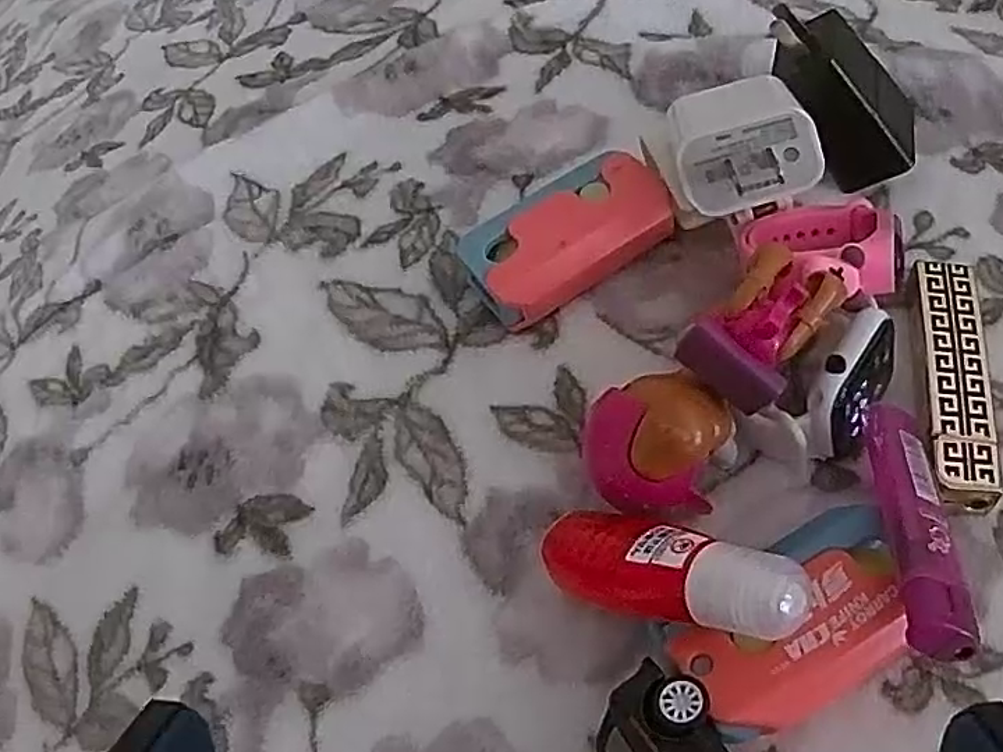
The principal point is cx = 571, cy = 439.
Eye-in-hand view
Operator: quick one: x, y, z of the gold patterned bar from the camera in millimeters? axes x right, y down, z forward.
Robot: (114, -52, 244)
